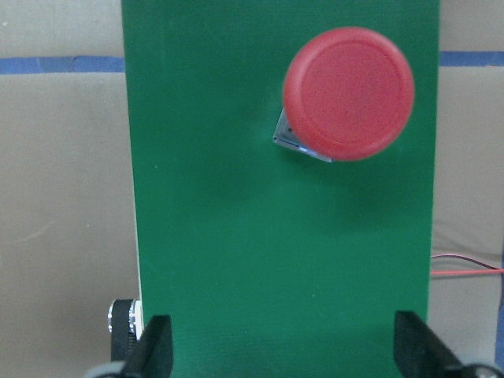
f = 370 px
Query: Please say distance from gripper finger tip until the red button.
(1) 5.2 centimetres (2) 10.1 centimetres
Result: 2
